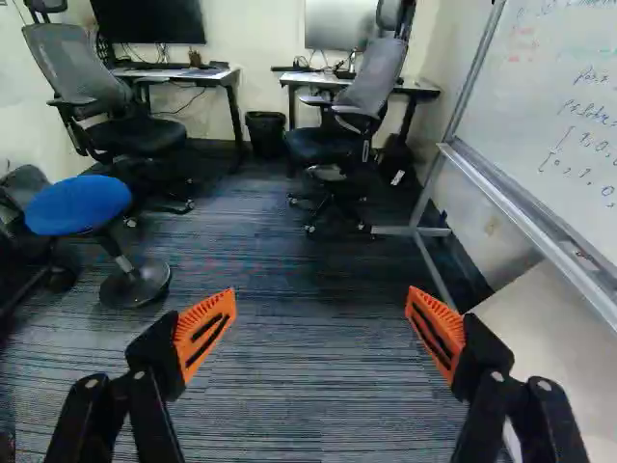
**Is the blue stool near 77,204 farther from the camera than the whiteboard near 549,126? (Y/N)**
Y

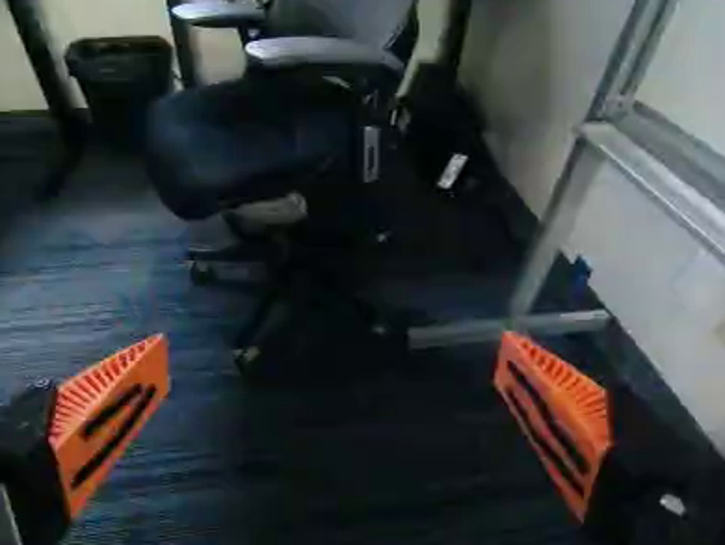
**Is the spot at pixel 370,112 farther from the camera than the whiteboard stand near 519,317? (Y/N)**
N

